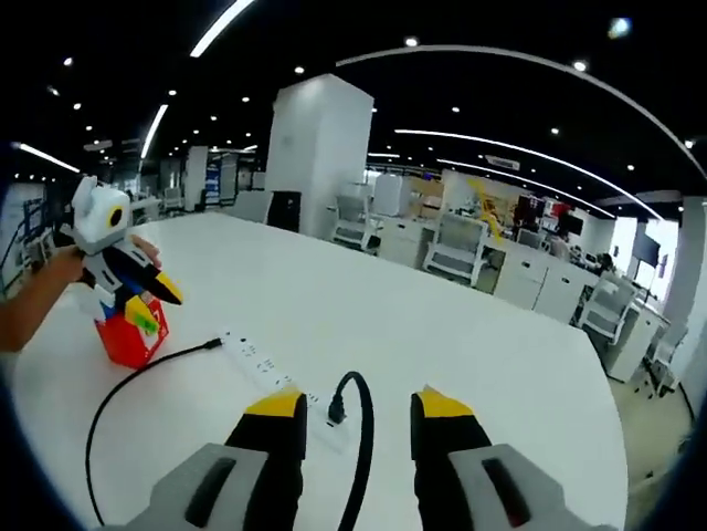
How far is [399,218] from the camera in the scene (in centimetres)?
205.9

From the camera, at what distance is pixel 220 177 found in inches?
178.81

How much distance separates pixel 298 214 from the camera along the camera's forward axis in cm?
248.3

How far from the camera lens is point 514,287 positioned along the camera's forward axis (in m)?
1.587

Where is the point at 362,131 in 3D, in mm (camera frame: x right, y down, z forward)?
(92, -1892, 2585)

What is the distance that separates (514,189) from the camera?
4.338m

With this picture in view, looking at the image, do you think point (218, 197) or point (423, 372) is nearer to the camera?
point (423, 372)

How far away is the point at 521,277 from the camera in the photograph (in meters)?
1.529

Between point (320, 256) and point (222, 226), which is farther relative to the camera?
point (222, 226)

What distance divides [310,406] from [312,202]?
7.870 ft

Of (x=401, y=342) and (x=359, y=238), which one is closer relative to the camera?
(x=401, y=342)

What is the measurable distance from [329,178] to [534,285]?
2.311m

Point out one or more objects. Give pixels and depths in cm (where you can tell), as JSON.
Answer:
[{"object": "plug", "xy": [335, 412], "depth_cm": 21.9}, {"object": "red box", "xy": [130, 341]}, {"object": "black data cable", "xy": [366, 443]}]

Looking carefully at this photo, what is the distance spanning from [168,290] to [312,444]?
0.794ft

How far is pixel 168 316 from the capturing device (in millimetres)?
331

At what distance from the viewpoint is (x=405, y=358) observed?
1.112 ft

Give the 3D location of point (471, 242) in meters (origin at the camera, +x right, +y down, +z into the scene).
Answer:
(0.916, -0.279, 1.682)

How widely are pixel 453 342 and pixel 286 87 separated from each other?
11.588 ft
